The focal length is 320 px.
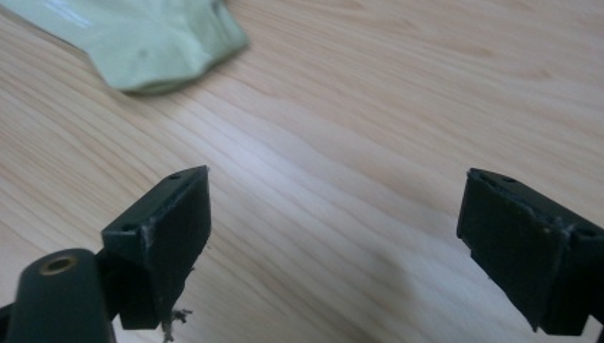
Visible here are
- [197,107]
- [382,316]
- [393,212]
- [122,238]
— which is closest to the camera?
[122,238]

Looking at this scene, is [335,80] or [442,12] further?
[442,12]

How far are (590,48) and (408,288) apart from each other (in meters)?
0.20

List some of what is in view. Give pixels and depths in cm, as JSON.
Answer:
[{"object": "sock", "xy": [149, 41], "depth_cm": 18.0}]

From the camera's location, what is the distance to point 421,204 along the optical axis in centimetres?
13.8

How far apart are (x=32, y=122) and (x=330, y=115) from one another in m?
0.15

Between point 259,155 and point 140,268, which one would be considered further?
point 259,155

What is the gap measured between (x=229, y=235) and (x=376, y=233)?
0.06 m

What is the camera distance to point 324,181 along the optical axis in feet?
0.47

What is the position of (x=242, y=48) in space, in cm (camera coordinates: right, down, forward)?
(-3.6, -7.3, 18.7)

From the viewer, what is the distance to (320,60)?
183 mm

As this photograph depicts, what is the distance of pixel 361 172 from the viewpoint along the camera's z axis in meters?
0.14

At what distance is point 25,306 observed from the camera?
0.05 metres

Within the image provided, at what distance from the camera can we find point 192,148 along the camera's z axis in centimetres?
15.1

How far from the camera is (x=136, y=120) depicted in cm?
15.9

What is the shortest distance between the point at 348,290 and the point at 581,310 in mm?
70

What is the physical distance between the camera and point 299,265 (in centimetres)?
12.4

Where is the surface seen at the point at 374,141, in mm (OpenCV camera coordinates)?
(36, -15, 154)
